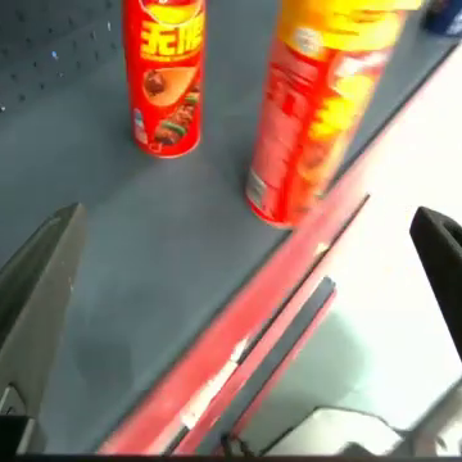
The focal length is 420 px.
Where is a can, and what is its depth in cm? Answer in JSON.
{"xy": [164, 32], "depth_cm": 28.3}
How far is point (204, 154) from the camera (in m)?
0.409
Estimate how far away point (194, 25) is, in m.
0.286
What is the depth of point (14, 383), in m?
0.080
